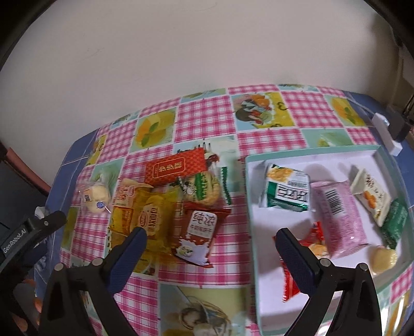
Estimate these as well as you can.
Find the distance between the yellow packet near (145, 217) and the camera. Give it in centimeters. 18.5 centimeters
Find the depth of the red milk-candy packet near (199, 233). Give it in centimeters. 18.3 centimeters
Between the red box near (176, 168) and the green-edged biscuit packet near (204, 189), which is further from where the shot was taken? the red box
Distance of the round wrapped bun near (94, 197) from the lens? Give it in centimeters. 24.1 centimeters
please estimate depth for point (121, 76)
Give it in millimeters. 315 millimeters
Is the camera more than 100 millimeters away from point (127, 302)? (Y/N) Y
